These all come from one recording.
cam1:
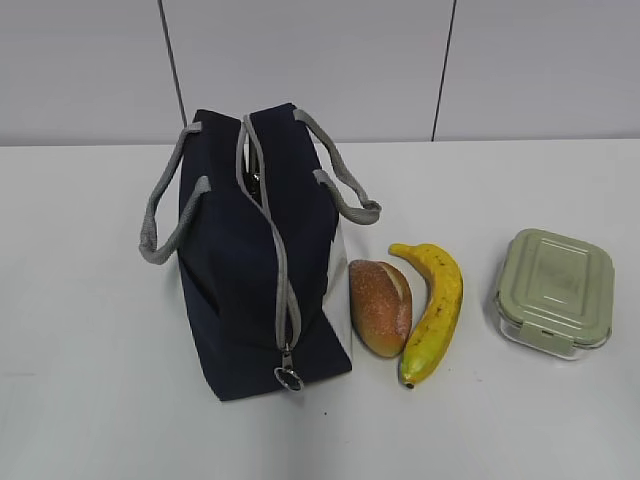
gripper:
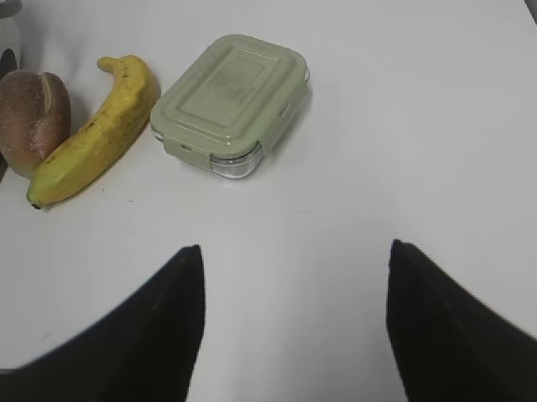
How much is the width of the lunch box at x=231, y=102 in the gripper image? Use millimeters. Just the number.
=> 110
